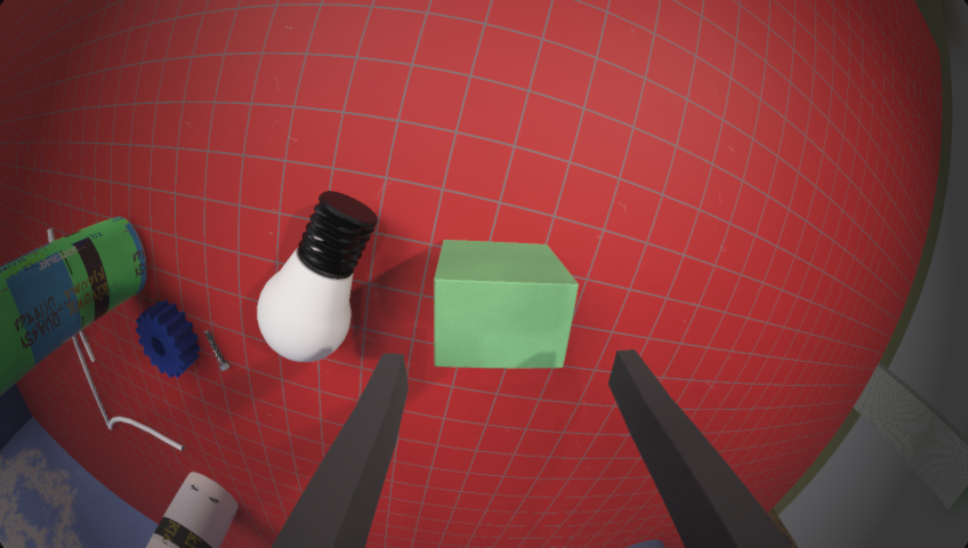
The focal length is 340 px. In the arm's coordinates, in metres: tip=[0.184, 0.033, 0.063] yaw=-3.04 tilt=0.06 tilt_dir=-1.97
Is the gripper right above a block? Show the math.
Block: pixel (501, 306)
Going straight down, the gripper lands at: (505, 338)
Offset right in the image: about -0.001 m
Offset up in the image: about 0.011 m
Image right, in the arm's axes = (cos(yaw), sin(yaw)) = (cos(-3.04), sin(-3.04)) = (-0.995, -0.101)
Image up, in the arm's axes = (-sin(yaw), cos(yaw)) = (0.101, -0.995)
Move = offset right * image right + offset up * image up = -0.001 * (-0.995, -0.101) + 0.011 * (0.101, -0.995) = (0.002, -0.011) m
New position = tip + move = (0.184, 0.033) + (0.002, -0.011) = (0.186, 0.022) m
Distance to move = sqrt(0.002^2 + (-0.011)^2) = 0.011 m
Lined up (within 0.02 m)? 0.011 < 0.02, so yes
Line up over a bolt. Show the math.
Bolt: pixel (217, 352)
Going straight down, the gripper lands at: (505, 338)
Offset right in the image: about -0.167 m
Offset up in the image: about -0.042 m
Image right, in the arm's axes = (cos(yaw), sin(yaw)) = (cos(-3.04), sin(-3.04)) = (-0.995, -0.101)
Image up, in the arm's axes = (-sin(yaw), cos(yaw)) = (0.101, -0.995)
Move = offset right * image right + offset up * image up = -0.167 * (-0.995, -0.101) + (-0.042) * (0.101, -0.995) = (0.162, 0.059) m
New position = tip + move = (0.184, 0.033) + (0.162, 0.059) = (0.346, 0.092) m
Distance to move = sqrt(0.162^2 + 0.059^2) = 0.172 m
Lined up before moving (within 0.02 m)? 0.172 >= 0.02, so no
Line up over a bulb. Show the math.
Bulb: pixel (316, 281)
Going straight down, the gripper lands at: (505, 338)
Offset right in the image: about -0.069 m
Offset up in the image: about 0.015 m
Image right, in the arm's axes = (cos(yaw), sin(yaw)) = (cos(-3.04), sin(-3.04)) = (-0.995, -0.101)
Image up, in the arm's axes = (-sin(yaw), cos(yaw)) = (0.101, -0.995)
Move = offset right * image right + offset up * image up = -0.069 * (-0.995, -0.101) + 0.015 * (0.101, -0.995) = (0.070, -0.008) m
New position = tip + move = (0.184, 0.033) + (0.070, -0.008) = (0.254, 0.025) m
Distance to move = sqrt(0.070^2 + (-0.008)^2) = 0.070 m
Lined up before moving (within 0.02 m)? 0.070 >= 0.02, so no
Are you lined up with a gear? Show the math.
Gear: pixel (171, 336)
Going straight down, the gripper lands at: (505, 338)
Offset right in the image: about -0.189 m
Offset up in the image: about -0.025 m
Image right, in the arm's axes = (cos(yaw), sin(yaw)) = (cos(-3.04), sin(-3.04)) = (-0.995, -0.101)
Image up, in the arm's axes = (-sin(yaw), cos(yaw)) = (0.101, -0.995)
Move = offset right * image right + offset up * image up = -0.189 * (-0.995, -0.101) + (-0.025) * (0.101, -0.995) = (0.186, 0.044) m
New position = tip + move = (0.184, 0.033) + (0.186, 0.044) = (0.370, 0.077) m
Distance to move = sqrt(0.186^2 + 0.044^2) = 0.191 m
Lined up (within 0.02 m)? 0.191 >= 0.02, so no
